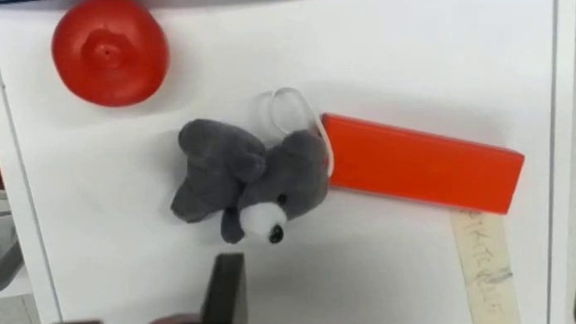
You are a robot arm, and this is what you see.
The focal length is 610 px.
The span of the red pepper-like toy from edge to edge is 3.9 centimeters.
The tape strip at (488, 292) lies at a distance from the orange-red block at (422, 162) of about 8.3 centimeters.
